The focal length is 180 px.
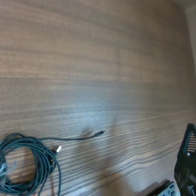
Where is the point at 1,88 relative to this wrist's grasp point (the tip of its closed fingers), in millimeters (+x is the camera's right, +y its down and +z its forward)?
(-167, -51, 210)

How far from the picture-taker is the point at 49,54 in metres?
0.375

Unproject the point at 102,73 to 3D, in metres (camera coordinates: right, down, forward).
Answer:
(0.012, -0.066, 0.472)

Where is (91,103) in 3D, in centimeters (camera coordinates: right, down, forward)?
(-1.6, 1.4, 43.4)

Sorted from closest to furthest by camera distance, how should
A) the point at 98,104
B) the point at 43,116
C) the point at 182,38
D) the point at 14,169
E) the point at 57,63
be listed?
1. the point at 14,169
2. the point at 43,116
3. the point at 57,63
4. the point at 98,104
5. the point at 182,38

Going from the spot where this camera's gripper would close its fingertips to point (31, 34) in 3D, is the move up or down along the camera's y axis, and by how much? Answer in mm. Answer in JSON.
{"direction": "up", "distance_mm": 163}

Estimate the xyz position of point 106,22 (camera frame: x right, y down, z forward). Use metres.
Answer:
(0.024, -0.218, 0.508)

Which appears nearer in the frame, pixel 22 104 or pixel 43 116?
pixel 22 104

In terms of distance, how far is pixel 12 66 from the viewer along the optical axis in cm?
32.3

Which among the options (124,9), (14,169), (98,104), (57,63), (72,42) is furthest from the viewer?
(124,9)

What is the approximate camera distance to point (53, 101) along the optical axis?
367mm

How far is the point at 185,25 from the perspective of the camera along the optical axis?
0.890m

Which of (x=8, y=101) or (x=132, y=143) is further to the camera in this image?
(x=132, y=143)

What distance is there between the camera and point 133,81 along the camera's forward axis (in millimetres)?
552

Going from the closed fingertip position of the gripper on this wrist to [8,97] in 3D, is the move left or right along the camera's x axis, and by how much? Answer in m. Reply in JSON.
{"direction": "left", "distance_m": 0.157}

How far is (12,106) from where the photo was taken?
1.026 ft

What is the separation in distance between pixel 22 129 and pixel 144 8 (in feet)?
1.982

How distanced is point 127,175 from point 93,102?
226mm

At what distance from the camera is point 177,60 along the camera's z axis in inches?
30.64

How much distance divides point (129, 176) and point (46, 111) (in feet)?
0.988

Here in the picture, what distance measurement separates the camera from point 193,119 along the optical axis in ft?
2.638

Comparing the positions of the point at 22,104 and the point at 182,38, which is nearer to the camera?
the point at 22,104

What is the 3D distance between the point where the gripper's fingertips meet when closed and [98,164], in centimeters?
35.1

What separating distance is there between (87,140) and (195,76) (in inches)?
28.52

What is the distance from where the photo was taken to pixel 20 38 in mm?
339

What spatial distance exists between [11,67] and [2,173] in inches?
10.73

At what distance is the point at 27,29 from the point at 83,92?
0.179 meters
